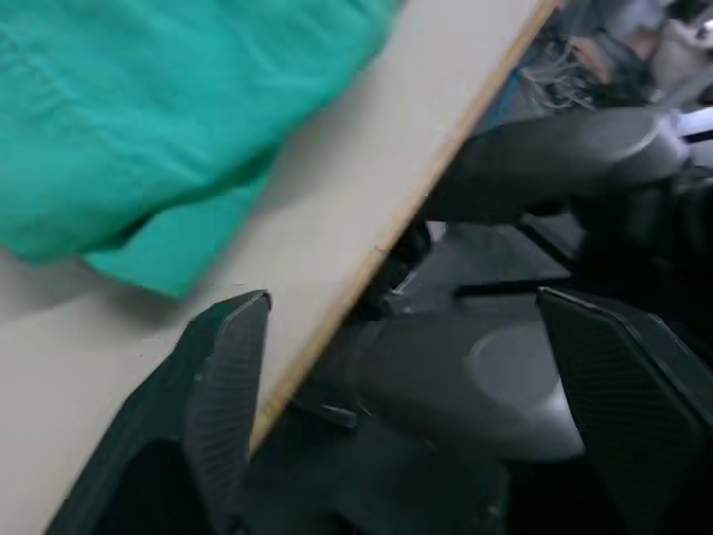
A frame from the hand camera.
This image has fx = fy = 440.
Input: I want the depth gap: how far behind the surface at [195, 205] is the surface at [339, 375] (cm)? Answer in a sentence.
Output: Behind the surface at [195, 205], at a greater camera distance, sits the surface at [339, 375], by 32.4 cm.
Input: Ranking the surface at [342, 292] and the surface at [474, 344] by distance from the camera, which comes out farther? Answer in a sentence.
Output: Checking the surface at [342, 292] against the surface at [474, 344], the farther from the camera turns out to be the surface at [474, 344].
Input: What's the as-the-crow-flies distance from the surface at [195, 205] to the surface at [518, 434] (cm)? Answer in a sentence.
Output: The surface at [518, 434] lies at a distance from the surface at [195, 205] of about 23.3 cm.
